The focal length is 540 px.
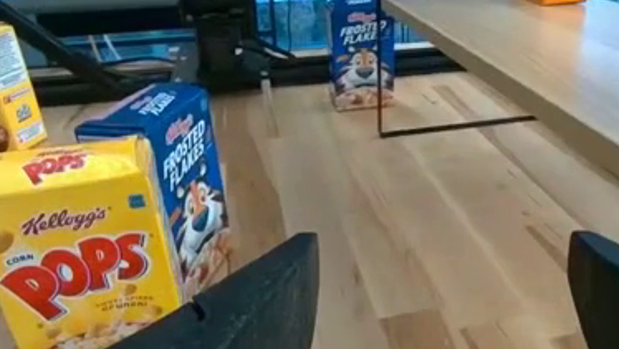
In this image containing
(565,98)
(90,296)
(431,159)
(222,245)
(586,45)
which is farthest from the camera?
(431,159)

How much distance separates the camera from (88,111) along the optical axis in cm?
69.5

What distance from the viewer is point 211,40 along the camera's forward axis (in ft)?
2.316

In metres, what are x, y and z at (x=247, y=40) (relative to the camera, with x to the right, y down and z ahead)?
(-0.082, -0.185, 0.759)

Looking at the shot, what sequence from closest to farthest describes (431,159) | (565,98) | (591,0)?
(565,98)
(591,0)
(431,159)

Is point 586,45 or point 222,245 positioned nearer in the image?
point 586,45

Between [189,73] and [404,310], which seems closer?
[404,310]

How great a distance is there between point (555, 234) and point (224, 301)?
0.368m

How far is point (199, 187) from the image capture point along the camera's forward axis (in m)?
0.352

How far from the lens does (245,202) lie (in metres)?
0.470

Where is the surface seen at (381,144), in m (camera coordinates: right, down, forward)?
(0.076, -0.031, 0.556)

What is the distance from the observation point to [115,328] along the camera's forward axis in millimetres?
288

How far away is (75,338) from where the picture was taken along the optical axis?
0.286 m

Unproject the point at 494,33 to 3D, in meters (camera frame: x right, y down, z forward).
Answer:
(0.125, -0.096, 0.348)

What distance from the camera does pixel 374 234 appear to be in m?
0.409

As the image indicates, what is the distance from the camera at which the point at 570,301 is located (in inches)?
12.60

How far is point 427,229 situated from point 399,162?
117 mm

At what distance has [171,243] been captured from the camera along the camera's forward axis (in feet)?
0.971

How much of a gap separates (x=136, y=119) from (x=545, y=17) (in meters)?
0.301

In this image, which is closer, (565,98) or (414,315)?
(565,98)

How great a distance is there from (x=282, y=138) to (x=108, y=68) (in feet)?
0.985

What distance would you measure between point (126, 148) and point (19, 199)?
0.155 ft

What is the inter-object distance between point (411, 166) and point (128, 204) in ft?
1.005
